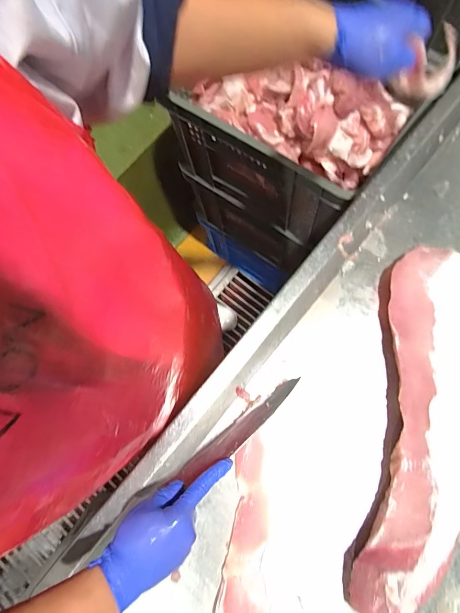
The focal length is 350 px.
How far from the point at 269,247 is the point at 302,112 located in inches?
16.95

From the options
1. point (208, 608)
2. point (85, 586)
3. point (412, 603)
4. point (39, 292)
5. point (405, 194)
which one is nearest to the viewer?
point (39, 292)

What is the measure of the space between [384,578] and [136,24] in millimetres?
623

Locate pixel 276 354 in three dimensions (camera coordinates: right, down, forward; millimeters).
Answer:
(70, 74, 529)

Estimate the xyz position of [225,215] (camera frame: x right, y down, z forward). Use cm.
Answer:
(-1.1, -27.4, 111.8)

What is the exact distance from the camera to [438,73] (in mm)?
480

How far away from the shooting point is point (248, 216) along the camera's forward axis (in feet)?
3.315

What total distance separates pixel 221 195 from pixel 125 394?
76.9cm

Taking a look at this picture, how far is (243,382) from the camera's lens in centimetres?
51.8

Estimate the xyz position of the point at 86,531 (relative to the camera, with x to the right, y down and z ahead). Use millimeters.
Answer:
(-188, 296, 447)

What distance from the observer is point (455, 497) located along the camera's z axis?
402 mm

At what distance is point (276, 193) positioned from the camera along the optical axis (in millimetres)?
848

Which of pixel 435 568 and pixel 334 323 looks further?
pixel 334 323

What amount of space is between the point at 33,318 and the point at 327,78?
745 mm

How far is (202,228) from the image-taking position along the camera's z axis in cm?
134.9

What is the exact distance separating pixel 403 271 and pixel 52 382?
0.469m

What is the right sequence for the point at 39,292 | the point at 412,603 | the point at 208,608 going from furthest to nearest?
1. the point at 208,608
2. the point at 412,603
3. the point at 39,292

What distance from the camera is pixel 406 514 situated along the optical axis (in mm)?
408

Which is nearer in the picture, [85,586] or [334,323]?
[85,586]

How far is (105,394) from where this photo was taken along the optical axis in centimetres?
31.1

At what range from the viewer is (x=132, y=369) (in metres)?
0.338

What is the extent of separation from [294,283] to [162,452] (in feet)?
1.009

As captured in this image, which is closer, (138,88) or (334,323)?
(138,88)
